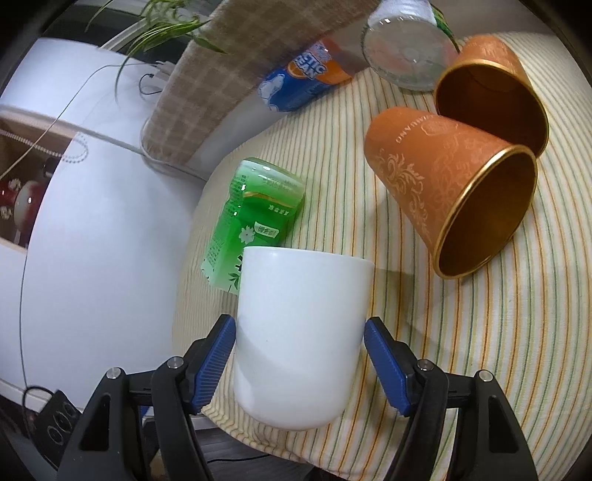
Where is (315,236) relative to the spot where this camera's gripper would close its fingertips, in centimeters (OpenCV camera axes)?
(1.4, -5.4, 6.3)

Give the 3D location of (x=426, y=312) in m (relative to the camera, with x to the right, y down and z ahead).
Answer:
(0.074, 0.032, 0.115)

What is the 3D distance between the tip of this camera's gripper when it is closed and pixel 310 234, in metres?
0.09

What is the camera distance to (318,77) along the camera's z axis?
0.690ft

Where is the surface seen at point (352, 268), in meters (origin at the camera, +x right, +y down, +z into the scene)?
(0.023, 0.005, 0.096)

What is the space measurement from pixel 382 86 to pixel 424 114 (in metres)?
0.15

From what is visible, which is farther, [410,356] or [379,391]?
[379,391]

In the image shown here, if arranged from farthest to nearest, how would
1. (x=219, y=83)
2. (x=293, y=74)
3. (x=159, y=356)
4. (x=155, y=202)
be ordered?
(x=155, y=202) → (x=159, y=356) → (x=219, y=83) → (x=293, y=74)

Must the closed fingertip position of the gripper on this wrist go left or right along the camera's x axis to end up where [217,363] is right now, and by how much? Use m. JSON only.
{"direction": "left", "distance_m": 0.035}

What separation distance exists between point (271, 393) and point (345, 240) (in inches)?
4.68

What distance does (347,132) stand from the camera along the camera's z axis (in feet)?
0.65

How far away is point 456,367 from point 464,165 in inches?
4.04

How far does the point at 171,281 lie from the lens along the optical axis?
18.68 inches

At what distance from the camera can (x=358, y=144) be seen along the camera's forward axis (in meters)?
0.18

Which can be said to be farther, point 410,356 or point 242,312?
point 242,312

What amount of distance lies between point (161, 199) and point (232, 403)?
1.558ft

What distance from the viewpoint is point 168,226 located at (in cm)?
48.2

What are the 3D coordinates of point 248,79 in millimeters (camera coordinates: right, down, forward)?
(-74, -266, 261)

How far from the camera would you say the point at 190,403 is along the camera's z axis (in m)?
0.06

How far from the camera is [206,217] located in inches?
15.74

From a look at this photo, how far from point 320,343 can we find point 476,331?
0.282 feet

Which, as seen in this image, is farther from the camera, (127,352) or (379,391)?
(127,352)

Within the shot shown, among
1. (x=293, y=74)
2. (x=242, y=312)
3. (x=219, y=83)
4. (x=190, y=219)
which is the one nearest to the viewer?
(x=242, y=312)

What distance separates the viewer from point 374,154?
4.39 inches

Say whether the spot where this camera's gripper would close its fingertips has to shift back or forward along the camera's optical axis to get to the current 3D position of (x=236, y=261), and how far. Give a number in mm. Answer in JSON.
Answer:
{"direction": "forward", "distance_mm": 64}

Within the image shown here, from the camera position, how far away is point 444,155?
64 millimetres

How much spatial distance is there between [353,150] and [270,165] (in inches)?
3.02
